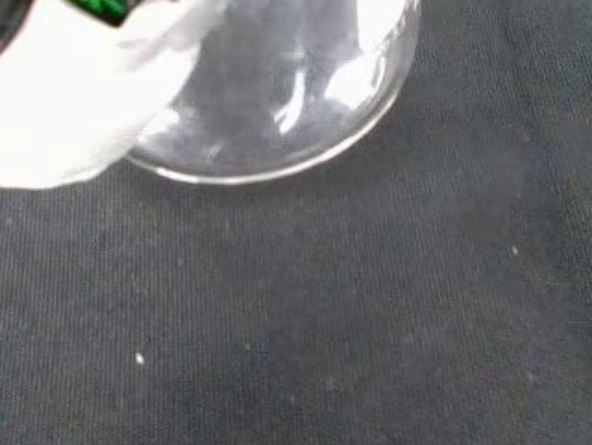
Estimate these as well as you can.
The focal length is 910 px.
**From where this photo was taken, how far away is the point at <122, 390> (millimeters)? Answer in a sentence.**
From the lens, the point at <122, 390> is about 139 mm away.

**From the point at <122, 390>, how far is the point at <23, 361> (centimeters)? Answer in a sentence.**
The straight-line distance between the point at <122, 390> and the point at <23, 361> is 1.7 cm.

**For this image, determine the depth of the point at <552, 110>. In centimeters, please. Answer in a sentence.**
The distance from the camera to the point at <552, 110> is 16.3 cm.

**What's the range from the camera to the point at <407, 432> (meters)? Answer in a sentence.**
Looking through the camera, the point at <407, 432> is about 0.133 m away.

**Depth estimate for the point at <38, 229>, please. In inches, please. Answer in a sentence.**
The point at <38, 229> sits 6.1 in from the camera.

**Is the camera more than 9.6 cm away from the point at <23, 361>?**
Yes.

